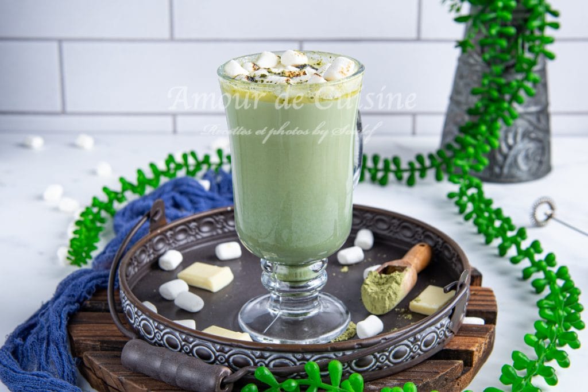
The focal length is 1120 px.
width (the metal vase) ... 0.08 m
width (the wooden scoop) ... 0.02 m
width (the glass mug foot) ... 0.06 m
the tall glass mug max extent ... 0.15 m
real distance the metal vase at pixel x=514, y=138 to the white chocolate chunk at pixel x=207, y=276 ... 0.29 m
max dimension of the round metal tray ... 0.19 m
max dimension of the white chocolate chunk at pixel x=207, y=276 ... 0.03 m
depth at the tall glass mug ... 0.57 m
